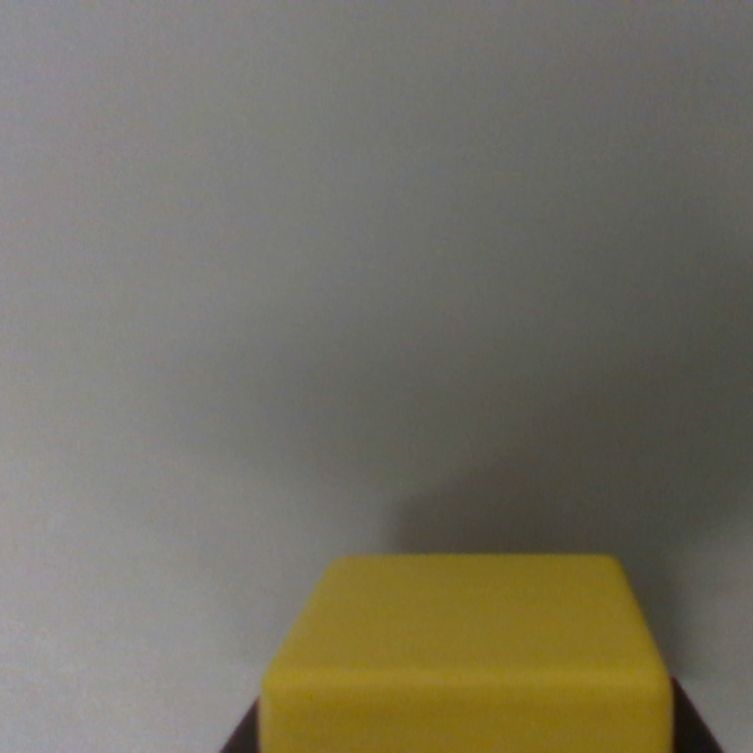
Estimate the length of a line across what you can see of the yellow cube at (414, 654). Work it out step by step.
True size ≈ 4.1 cm
Opposite edges: (278, 654), (658, 654)
Size in pixels = 658 - 278 = 380 px
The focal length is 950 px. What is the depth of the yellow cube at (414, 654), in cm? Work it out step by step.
Distance = focal length · true size / size in pixels = 950 · 4.1 / 380 = 10.2 cm
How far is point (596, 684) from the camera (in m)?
0.10
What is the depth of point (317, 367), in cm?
15.4
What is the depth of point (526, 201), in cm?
14.9
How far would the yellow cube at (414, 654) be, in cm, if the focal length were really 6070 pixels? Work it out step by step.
Distance = focal length · true size / size in pixels = 6070 · 4.1 / 380 = 65.5 cm
